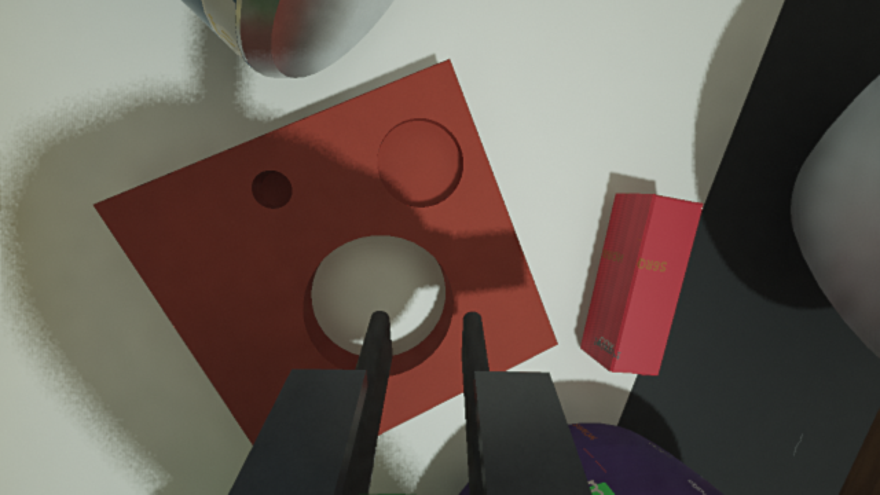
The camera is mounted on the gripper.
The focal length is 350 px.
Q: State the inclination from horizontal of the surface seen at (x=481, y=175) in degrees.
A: ~0 degrees
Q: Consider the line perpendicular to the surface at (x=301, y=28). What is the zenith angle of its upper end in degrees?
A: ~90 degrees
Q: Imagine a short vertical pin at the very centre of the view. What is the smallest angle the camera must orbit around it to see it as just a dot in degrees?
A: ~14 degrees
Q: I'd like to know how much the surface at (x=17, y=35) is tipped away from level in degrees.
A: ~0 degrees
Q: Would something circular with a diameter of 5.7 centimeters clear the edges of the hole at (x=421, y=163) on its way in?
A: no
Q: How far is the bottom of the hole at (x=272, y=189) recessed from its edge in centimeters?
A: ~0.9 centimeters
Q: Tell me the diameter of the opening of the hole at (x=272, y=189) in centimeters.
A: ~1.2 centimeters
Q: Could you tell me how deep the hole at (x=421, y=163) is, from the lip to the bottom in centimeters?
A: ~0.5 centimeters
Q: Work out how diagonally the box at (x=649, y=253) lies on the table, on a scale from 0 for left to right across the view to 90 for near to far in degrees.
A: ~81 degrees
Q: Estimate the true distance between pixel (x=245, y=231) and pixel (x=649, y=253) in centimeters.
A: ~13.7 centimeters
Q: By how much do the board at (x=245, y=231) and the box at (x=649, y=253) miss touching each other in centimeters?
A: ~1.9 centimeters
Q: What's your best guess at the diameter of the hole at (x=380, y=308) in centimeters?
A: ~5.0 centimeters
